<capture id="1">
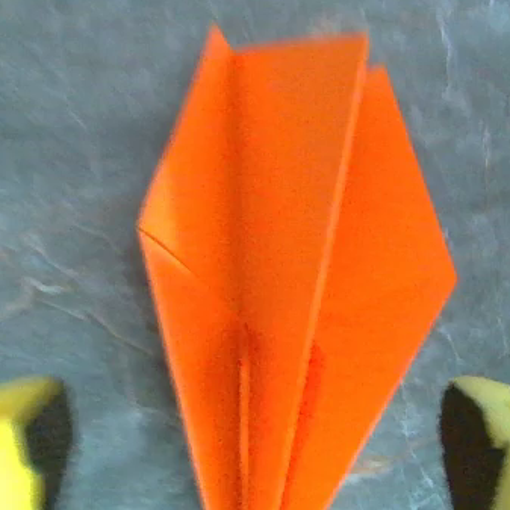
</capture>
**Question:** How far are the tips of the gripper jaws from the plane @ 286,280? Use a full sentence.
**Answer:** The straight-line distance between the gripper tips and the plane @ 286,280 is 9.3 centimeters.

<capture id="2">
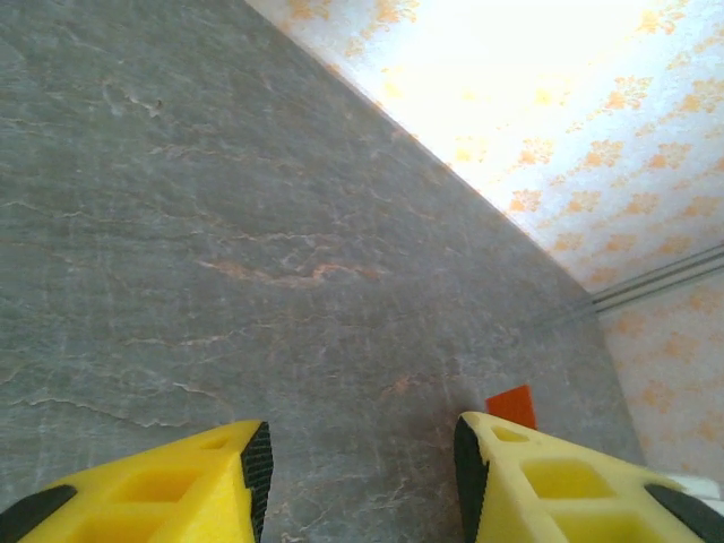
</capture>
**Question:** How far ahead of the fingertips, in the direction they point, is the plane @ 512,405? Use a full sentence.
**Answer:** Only counting the approach direction, the plane @ 512,405 is forward of the fingertip plane by 24.6 centimeters.

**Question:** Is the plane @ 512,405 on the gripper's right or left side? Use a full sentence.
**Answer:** To center on the plane @ 512,405, the arm must translate right.

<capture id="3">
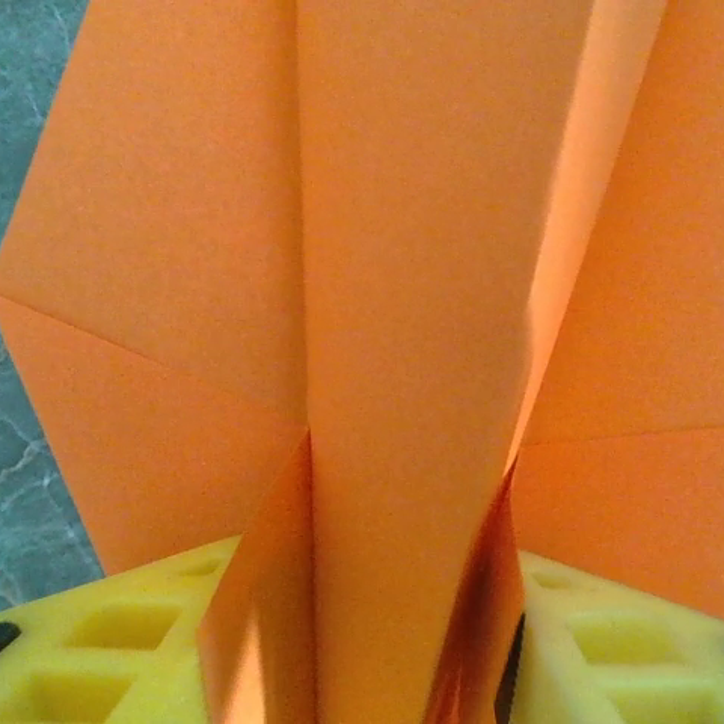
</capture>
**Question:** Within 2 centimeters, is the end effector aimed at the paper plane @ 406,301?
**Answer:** Nope

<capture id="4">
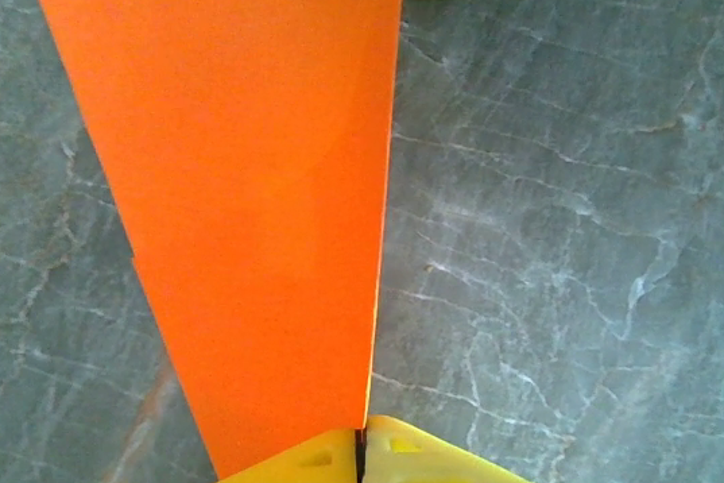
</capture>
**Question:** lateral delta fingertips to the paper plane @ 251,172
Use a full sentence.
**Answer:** The horizontal offset in the image from the tool tip to the paper plane @ 251,172 is 2.6 centimeters left.

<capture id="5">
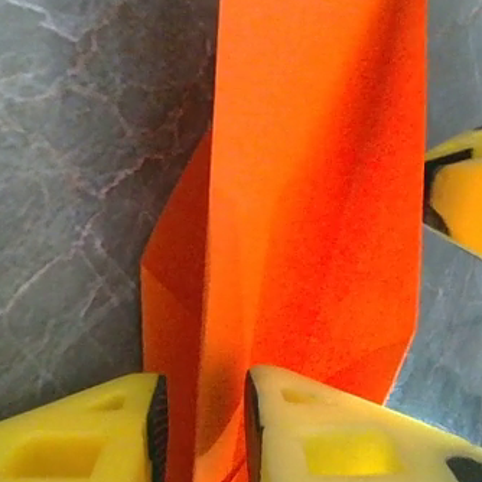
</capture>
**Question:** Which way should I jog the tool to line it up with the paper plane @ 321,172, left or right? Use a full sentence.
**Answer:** Compared with the jaws, the paper plane @ 321,172 is off to the right.

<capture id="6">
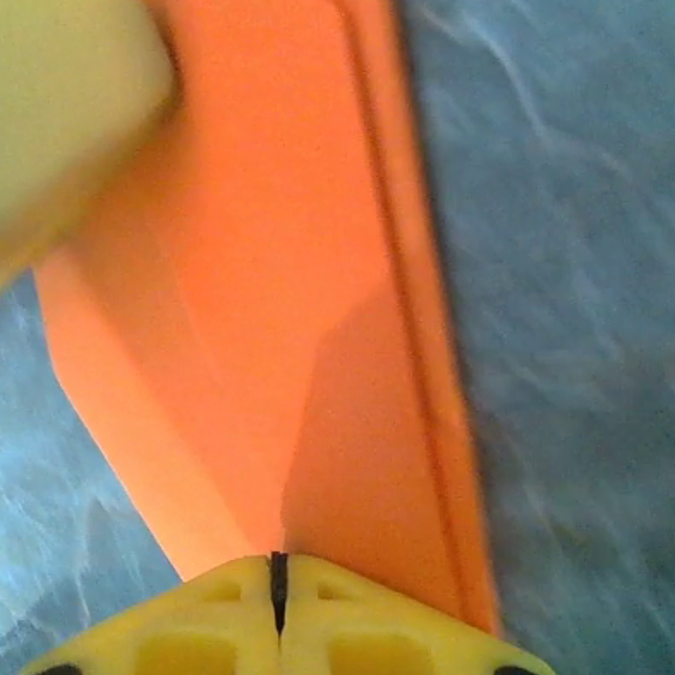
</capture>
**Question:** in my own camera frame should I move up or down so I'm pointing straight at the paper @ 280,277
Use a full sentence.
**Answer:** To point right at the paper @ 280,277, the image-frame shift for the gripper is up.

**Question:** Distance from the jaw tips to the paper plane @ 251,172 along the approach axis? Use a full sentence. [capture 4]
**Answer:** The axial distance from the jaws to the paper plane @ 251,172 is 4.2 centimeters.

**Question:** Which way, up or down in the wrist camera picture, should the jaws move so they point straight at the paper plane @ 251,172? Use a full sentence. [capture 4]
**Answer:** To line up on the paper plane @ 251,172, the camera view shows the gripper should go up.

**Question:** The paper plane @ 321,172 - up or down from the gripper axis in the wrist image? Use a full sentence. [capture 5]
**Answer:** In the wrist camera image, pointing straight at the paper plane @ 321,172 requires the gripper to move up.

